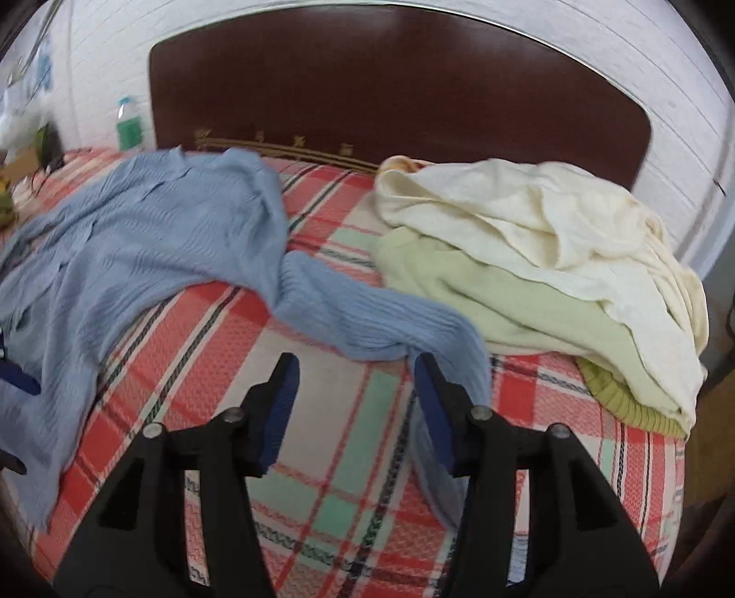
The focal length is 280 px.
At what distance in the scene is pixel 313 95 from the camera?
29.9cm

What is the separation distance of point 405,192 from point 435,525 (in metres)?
0.27

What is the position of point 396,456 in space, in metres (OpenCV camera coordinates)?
(0.023, 0.102, 0.151)

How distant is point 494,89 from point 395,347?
0.29 metres

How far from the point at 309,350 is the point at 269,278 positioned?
0.209 ft

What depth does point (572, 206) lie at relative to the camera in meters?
0.19

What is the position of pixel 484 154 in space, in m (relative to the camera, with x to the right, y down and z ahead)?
(0.147, -0.159, 0.280)

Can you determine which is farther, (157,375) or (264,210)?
(264,210)

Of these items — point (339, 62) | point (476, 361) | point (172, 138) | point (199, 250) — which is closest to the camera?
point (476, 361)

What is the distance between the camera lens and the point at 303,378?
183 millimetres

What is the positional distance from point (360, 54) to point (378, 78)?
0.04m

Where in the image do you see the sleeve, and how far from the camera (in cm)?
(381, 322), 18.9 cm

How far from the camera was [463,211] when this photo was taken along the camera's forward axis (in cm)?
22.1

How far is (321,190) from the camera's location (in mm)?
331

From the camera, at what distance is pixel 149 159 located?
320 mm

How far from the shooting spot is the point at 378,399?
17.6cm

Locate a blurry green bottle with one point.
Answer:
(128, 123)

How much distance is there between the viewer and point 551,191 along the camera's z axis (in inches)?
8.07

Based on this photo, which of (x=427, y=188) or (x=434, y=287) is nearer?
(x=434, y=287)

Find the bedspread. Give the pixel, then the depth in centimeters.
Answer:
(321, 460), 14.6 centimeters
